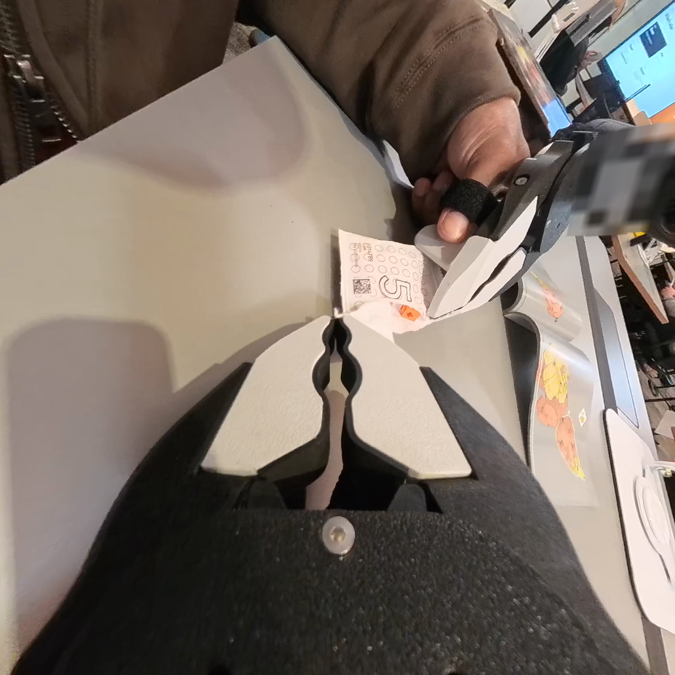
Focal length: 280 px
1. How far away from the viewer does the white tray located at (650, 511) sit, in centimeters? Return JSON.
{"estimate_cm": 34.7}
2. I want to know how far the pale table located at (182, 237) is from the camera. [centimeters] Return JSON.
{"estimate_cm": 14.2}
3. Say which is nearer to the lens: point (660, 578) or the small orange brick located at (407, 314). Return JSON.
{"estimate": "small orange brick located at (407, 314)"}
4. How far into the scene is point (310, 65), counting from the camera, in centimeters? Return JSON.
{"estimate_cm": 23.7}
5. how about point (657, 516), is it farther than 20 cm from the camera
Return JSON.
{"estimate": true}
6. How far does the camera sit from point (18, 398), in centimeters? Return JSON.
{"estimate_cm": 9.5}
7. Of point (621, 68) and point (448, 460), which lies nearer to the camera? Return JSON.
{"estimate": "point (448, 460)"}
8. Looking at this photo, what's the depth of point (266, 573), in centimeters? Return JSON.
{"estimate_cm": 4.5}
